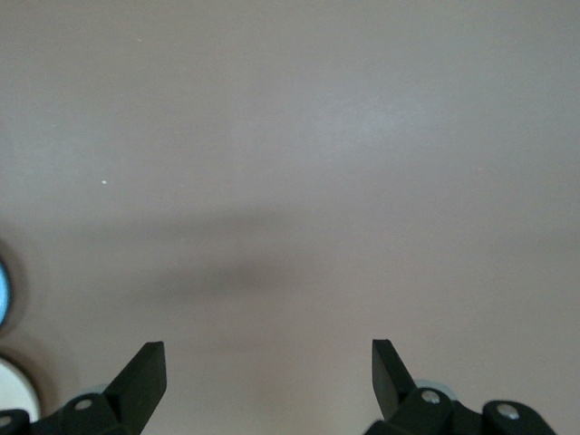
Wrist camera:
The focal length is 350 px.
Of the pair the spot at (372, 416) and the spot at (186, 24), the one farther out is the spot at (372, 416).
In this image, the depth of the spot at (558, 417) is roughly 578mm.
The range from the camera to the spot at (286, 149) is 516mm.
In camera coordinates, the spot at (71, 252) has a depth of 543mm.
